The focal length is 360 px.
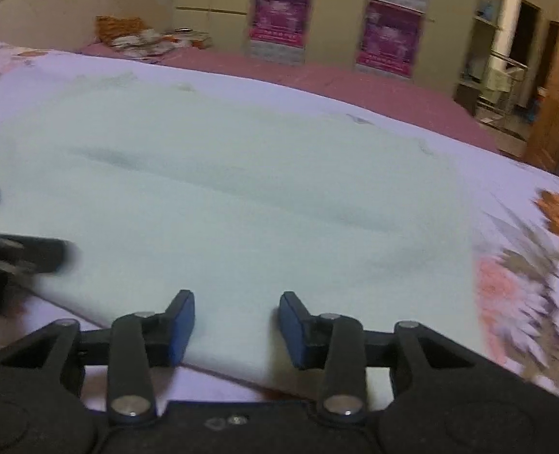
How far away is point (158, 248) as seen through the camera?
0.162 metres

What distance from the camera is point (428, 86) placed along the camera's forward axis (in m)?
2.272

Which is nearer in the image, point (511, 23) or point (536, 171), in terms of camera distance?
point (536, 171)

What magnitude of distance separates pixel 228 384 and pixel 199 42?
2.545 m

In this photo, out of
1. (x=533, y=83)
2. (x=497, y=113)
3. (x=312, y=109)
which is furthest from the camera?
(x=533, y=83)

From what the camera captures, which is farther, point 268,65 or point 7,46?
point 268,65

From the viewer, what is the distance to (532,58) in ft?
15.452

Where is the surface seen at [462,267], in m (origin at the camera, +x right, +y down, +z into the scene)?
(0.120, 0.026, 0.214)

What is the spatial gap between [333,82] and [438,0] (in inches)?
48.47

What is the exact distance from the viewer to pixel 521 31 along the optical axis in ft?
14.708

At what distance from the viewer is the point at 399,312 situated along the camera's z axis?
6.05 inches

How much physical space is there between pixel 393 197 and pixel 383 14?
2.343 meters

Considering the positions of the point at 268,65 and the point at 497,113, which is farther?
the point at 497,113

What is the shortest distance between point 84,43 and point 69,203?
5.775 feet

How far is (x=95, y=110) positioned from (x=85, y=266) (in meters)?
0.210

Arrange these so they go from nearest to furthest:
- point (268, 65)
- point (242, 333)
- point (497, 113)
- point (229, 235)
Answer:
point (242, 333), point (229, 235), point (268, 65), point (497, 113)

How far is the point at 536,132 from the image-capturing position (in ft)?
8.916

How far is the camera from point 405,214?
0.788ft

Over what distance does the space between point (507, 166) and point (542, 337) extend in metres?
0.277

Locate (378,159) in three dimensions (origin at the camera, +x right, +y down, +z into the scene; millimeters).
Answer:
(84, -56, 292)

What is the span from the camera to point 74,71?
1.305ft

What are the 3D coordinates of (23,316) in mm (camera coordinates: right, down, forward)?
(-123, 45, 140)

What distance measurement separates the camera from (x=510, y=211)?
29.9cm
